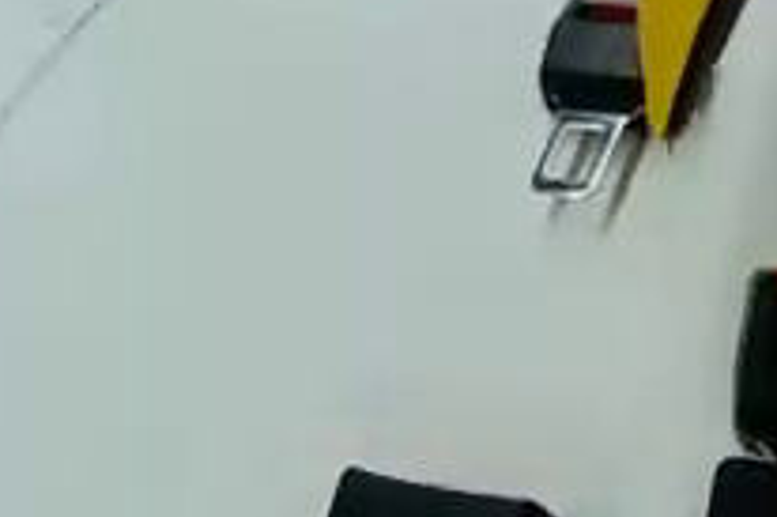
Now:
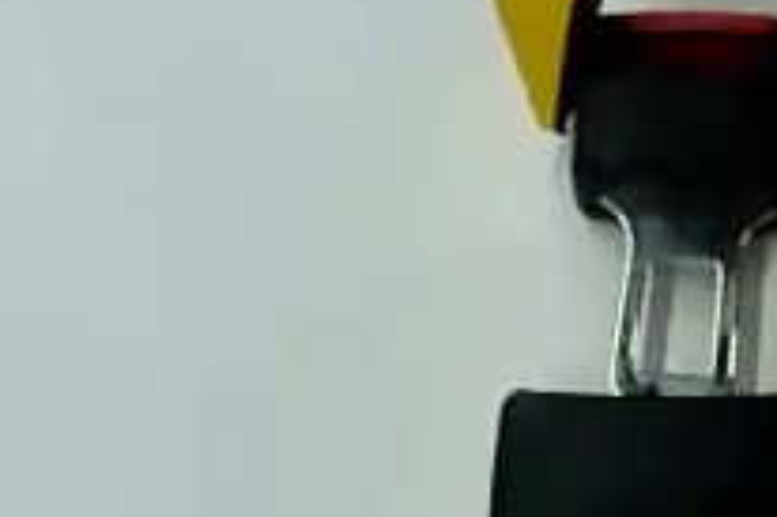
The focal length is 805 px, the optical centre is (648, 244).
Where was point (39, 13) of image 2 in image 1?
[114, 86]
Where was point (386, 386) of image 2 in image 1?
[315, 436]
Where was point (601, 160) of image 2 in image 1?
moved
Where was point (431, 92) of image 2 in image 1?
[392, 216]
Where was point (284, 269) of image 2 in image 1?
[263, 339]
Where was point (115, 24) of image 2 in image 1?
[172, 112]
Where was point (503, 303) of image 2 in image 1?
[406, 389]
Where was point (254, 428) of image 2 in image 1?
[222, 450]
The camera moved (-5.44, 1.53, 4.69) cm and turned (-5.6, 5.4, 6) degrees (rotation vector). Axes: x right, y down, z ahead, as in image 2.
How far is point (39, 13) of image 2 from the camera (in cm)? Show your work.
Match in image 1: (114, 86)
Lens distortion: too large to triangulate
Depth by eye: about 24.9 cm
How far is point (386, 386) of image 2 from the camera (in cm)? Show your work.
Match in image 1: (315, 436)
Lens distortion: too large to triangulate
Depth by eye: about 15.8 cm
